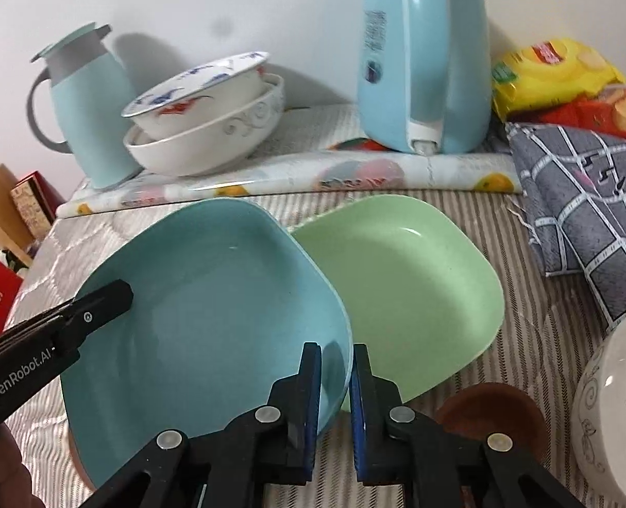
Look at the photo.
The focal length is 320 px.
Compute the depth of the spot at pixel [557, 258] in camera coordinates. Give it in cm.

About 18.6 centimetres from the camera.

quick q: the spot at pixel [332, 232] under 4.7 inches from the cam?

no

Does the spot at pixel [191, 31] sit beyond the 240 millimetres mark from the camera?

yes

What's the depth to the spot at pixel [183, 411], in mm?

I'd say 137 millimetres.

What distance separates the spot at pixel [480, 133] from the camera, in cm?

Its depth is about 27.2 centimetres.

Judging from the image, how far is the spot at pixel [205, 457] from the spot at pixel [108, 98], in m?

That's roughly 0.434 metres.

